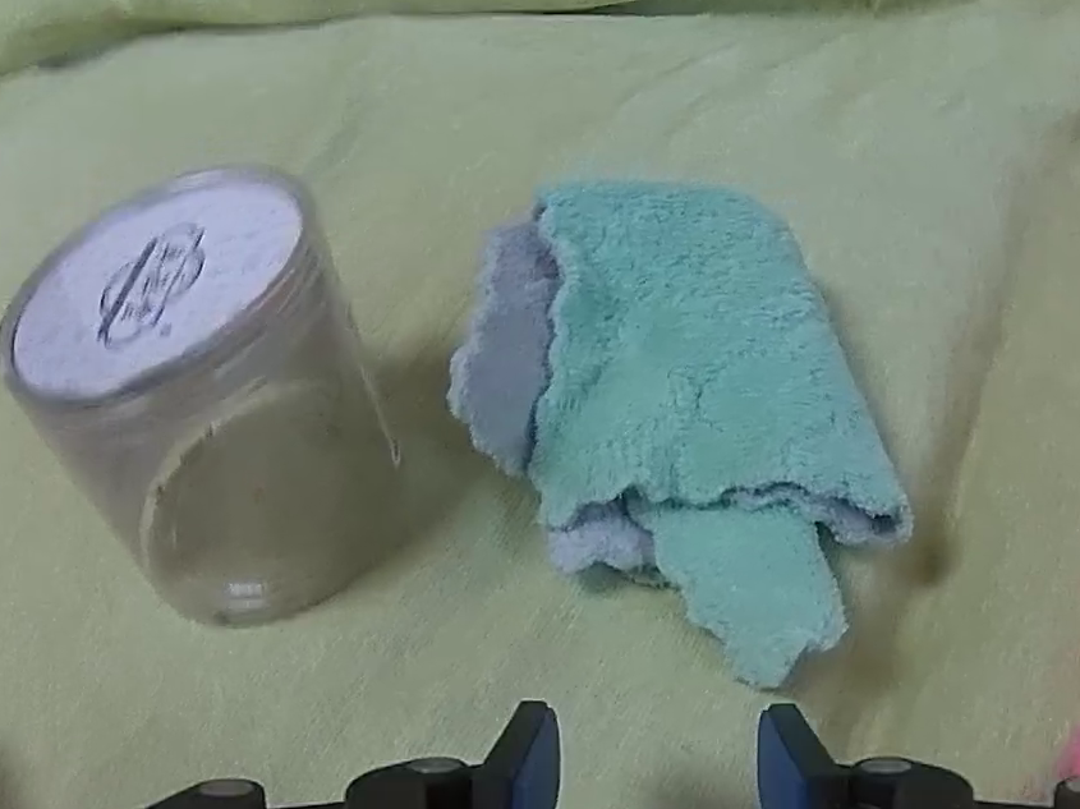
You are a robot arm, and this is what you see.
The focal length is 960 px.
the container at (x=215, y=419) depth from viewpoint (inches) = 7.3
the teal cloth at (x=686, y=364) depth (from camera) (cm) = 24.0
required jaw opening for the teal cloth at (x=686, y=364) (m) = 0.093
